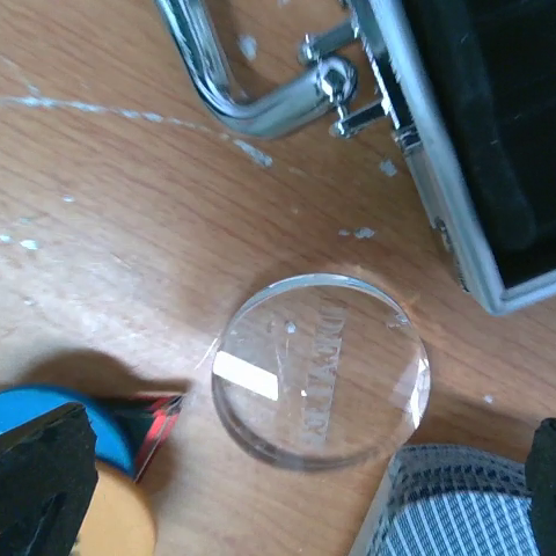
Prompt: Is the blue disc near (12, 408) at a distance of less than 0.12 meters from the tips of the gripper fingers? True or false?
Response: true

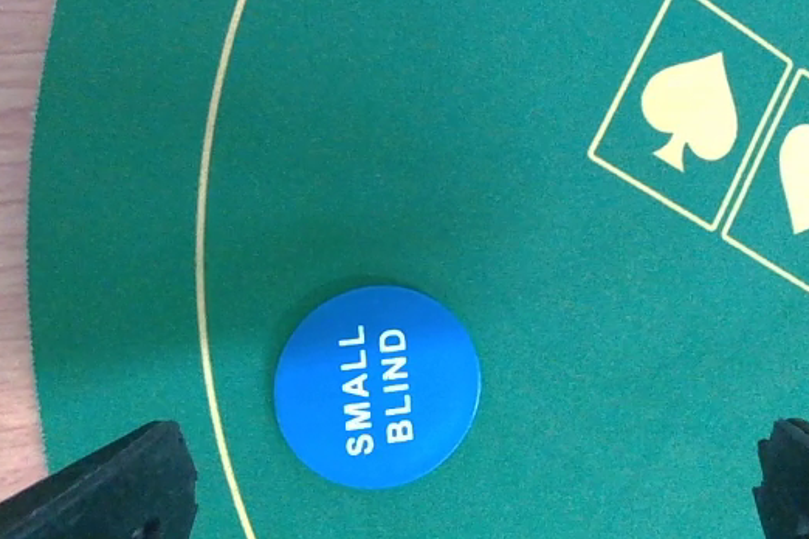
Prompt: Is the blue disc near (378, 370) at a distance of less than 0.03 meters from the tips of the gripper fingers? True or false?
Response: false

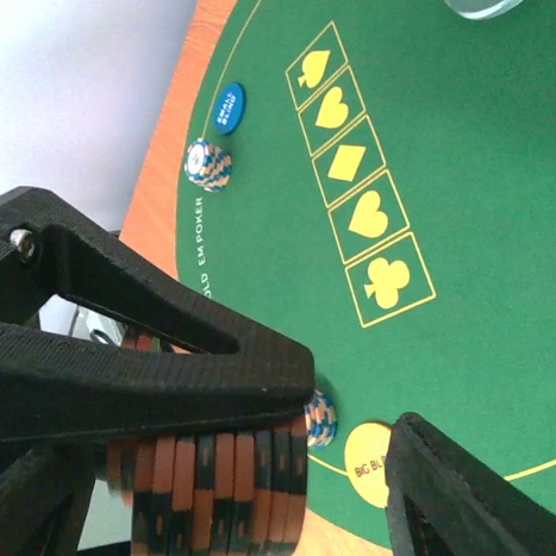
Prompt: Is the blue disc near (231, 102) at a distance of less than 0.5 meters from the tips of the gripper fingers? True or false?
Response: true

